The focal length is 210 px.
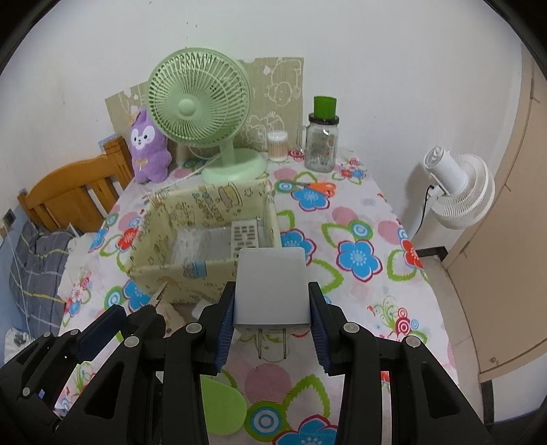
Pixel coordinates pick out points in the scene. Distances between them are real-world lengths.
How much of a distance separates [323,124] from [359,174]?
0.557 ft

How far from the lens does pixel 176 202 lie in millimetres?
324

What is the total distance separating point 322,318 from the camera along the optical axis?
0.084 metres

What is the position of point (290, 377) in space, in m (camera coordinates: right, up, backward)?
(0.023, -0.177, -0.217)

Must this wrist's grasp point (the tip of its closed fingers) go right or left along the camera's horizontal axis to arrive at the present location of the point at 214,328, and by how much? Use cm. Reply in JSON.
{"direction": "left", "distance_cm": 2.5}

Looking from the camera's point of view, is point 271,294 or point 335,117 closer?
point 271,294

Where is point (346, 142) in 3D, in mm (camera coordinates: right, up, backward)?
(236, 292, -592)

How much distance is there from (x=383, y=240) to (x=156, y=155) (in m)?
0.581

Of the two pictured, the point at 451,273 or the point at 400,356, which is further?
the point at 451,273

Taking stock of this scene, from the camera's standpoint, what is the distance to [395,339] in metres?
0.233

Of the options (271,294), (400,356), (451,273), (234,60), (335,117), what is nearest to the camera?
(400,356)

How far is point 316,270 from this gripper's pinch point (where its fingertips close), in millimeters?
205

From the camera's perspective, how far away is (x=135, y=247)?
243 millimetres

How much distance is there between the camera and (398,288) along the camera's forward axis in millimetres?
286

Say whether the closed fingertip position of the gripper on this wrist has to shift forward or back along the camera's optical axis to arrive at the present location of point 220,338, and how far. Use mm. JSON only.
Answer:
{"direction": "back", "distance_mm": 54}

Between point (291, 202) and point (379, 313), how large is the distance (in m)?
0.272

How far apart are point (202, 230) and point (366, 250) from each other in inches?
11.22

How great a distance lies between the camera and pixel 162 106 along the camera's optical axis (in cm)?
30.2

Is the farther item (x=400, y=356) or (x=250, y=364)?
(x=250, y=364)

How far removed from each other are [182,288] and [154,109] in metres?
0.354

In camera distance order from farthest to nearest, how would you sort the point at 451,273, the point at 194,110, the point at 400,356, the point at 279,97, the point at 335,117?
the point at 451,273 → the point at 279,97 → the point at 335,117 → the point at 194,110 → the point at 400,356

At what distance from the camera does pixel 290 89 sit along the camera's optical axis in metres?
0.470

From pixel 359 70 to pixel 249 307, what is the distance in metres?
0.636

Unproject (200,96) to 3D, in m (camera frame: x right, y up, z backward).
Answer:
(-0.122, 0.234, -0.287)

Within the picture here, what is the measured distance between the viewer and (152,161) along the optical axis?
1.584 feet

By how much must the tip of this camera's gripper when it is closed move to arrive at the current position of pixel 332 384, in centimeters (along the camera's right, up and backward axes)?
(7.3, -14.9, -7.7)

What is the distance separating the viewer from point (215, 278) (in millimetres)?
231
